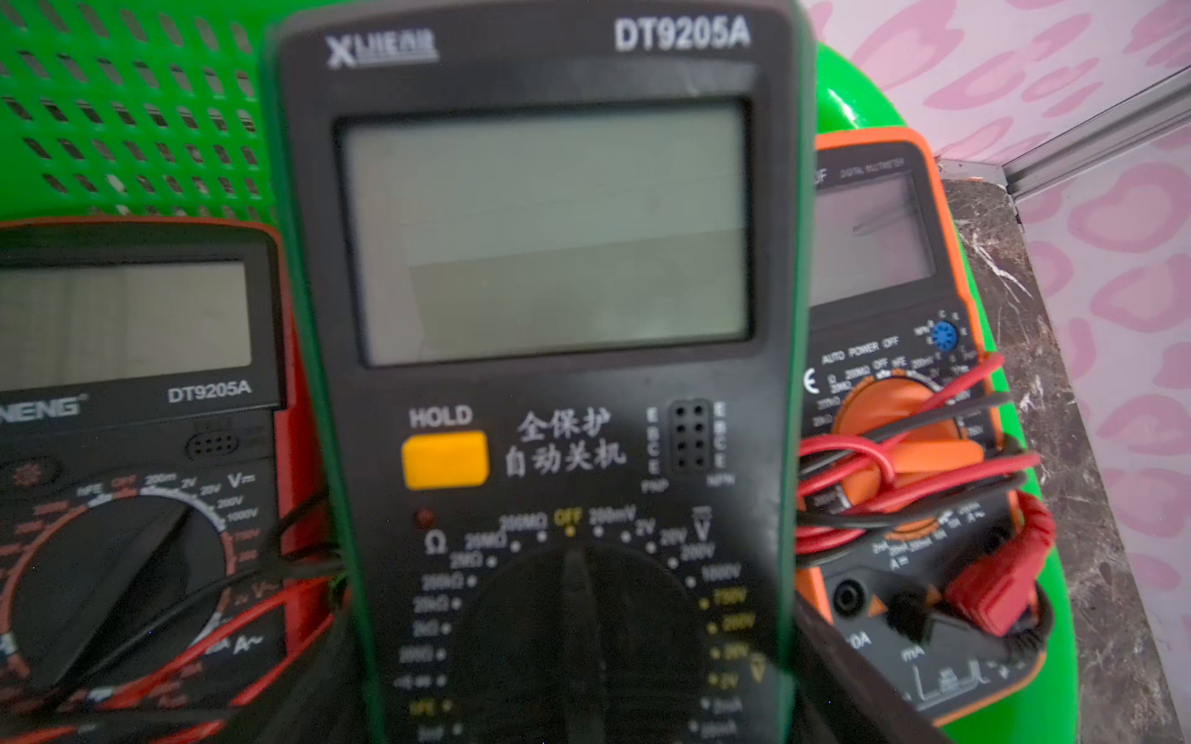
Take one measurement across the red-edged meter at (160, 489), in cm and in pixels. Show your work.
Physical size ≈ 12.5 cm
Edge pixels: (160, 217), (160, 668)
Size in pixels = 668 - 217 = 451 px
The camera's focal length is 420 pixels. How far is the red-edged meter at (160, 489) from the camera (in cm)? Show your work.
Depth = focal length * physical size / size in pixels = 420 * 12.5 / 451 = 11.6 cm
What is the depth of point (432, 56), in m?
0.056
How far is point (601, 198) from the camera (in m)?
0.061
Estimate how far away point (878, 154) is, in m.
0.130
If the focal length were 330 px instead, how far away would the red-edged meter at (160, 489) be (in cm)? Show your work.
Depth = focal length * physical size / size in pixels = 330 * 12.5 / 451 = 9.1 cm
